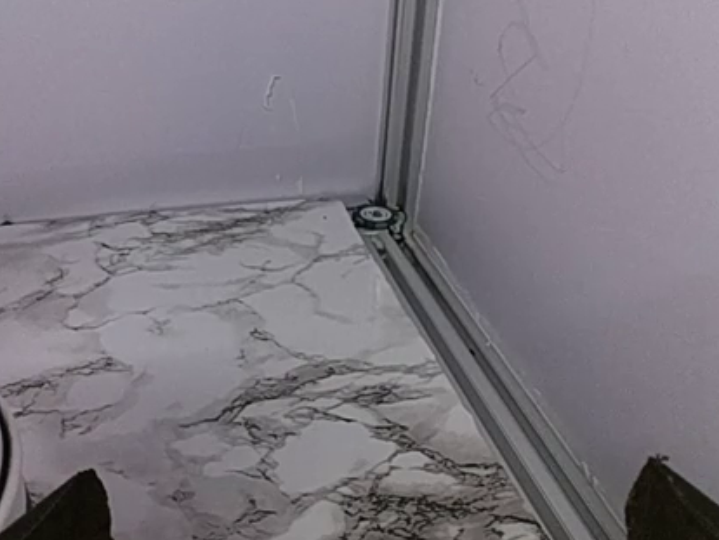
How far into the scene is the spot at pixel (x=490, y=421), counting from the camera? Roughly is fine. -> around 31 cm
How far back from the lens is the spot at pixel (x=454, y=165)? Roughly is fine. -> around 45 cm
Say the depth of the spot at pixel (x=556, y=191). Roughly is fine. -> around 33 cm
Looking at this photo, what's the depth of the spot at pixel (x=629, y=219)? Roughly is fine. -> around 27 cm
